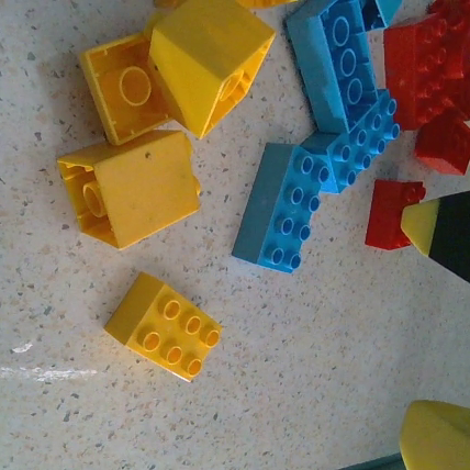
is the robot hand on the right or left of the studded yellow brick at pixel column 132, row 107 in this shot?
A: right
B: left
A

the move from the studded yellow brick at pixel column 132, row 107 to the yellow lego at pixel column 156, row 323 in camera left/right, up/down, forward/back?
A: right: 0.7 cm, down: 8.2 cm, forward: 3.3 cm
B: right: 0.7 cm, up: 8.2 cm, forward: 3.3 cm
A

